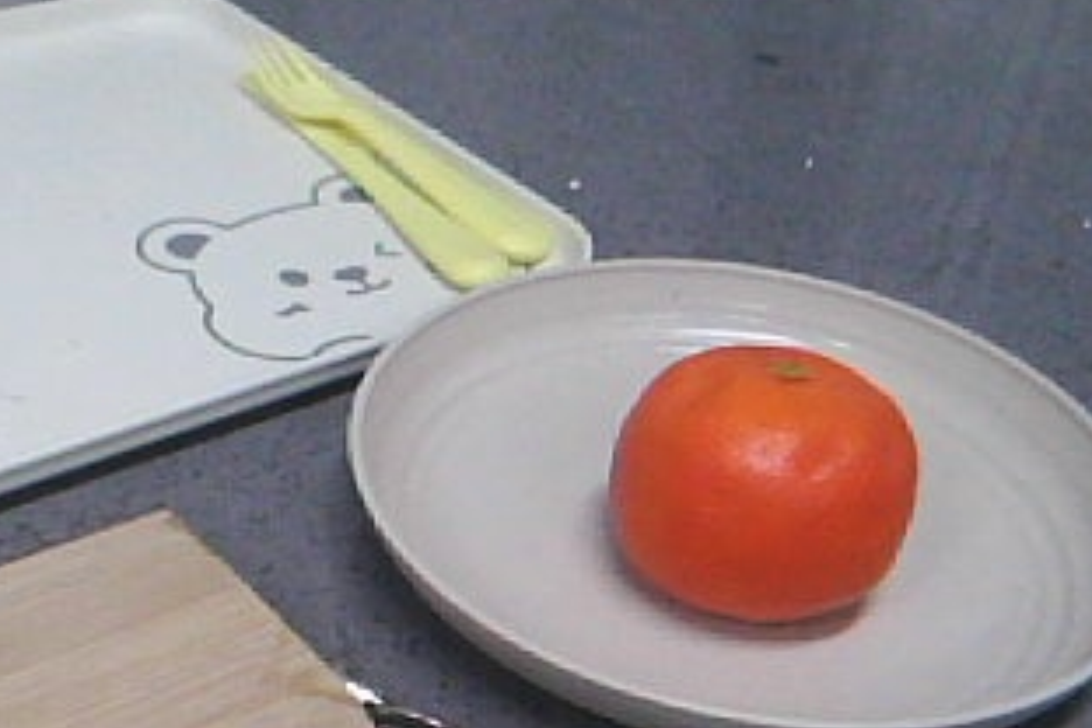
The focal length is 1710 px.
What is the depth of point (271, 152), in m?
0.606
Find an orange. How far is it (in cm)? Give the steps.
Position in the image: (764, 463)
Endpoints: (610, 483), (915, 483)
Size in the image = 915 − 610 = 305 px
Actual size ≈ 6.9 cm
Distance = focal length × actual size / size in the image = 1710 × 6.9 / 305 = 38.7 cm
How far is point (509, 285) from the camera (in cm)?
49.2
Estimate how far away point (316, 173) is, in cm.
59.4
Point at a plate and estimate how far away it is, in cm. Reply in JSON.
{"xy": [484, 414], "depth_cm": 47.9}
